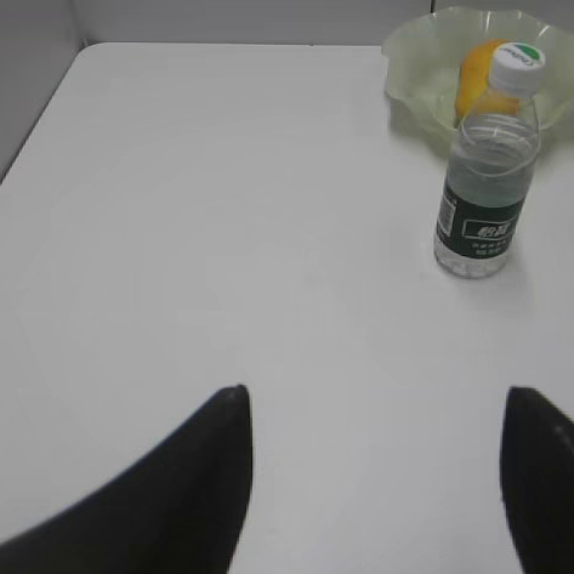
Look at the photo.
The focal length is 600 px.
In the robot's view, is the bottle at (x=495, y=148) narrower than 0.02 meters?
No.
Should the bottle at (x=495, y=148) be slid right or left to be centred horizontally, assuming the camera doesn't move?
Left.
